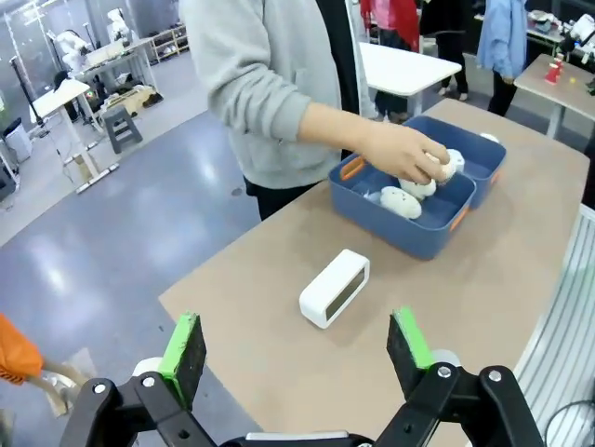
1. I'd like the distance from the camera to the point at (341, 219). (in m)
0.733
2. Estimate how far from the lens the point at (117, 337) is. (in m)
1.592
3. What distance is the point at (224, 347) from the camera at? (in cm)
54.9
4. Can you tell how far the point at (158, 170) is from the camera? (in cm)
271.9
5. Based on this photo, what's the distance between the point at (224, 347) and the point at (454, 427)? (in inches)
15.6
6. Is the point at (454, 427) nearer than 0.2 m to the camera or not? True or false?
false
